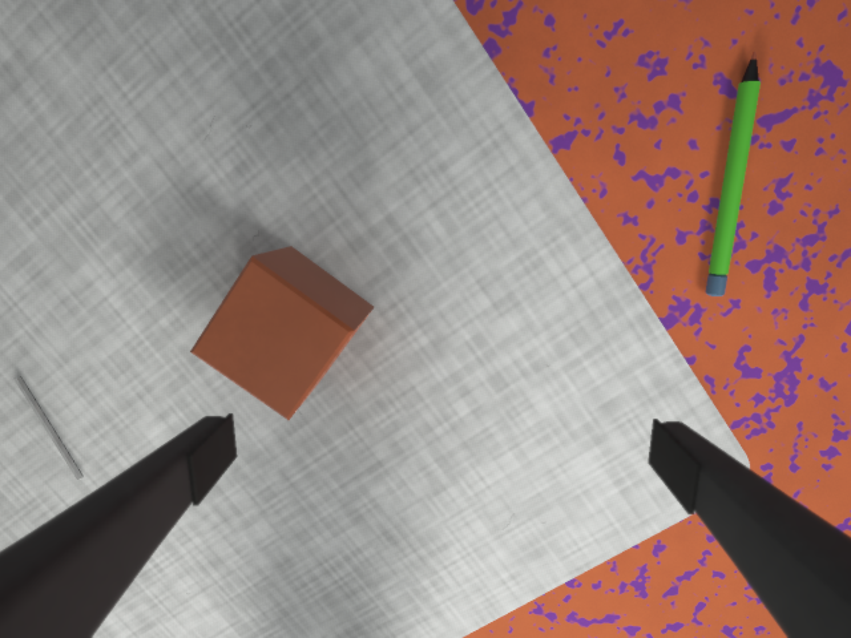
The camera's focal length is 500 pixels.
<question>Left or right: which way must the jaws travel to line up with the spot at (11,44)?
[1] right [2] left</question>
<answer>2</answer>
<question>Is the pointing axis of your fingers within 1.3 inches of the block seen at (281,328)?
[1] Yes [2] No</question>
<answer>2</answer>
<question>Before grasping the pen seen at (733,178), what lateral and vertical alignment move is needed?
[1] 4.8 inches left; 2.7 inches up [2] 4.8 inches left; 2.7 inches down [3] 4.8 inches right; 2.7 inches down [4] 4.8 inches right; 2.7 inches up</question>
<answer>4</answer>
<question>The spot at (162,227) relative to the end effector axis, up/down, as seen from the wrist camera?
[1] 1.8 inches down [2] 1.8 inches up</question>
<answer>2</answer>
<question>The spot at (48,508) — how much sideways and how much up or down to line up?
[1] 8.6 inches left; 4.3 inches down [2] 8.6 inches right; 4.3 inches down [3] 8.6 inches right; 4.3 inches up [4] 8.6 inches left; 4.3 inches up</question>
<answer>1</answer>
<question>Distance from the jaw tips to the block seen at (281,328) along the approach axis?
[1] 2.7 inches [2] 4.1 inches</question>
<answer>1</answer>
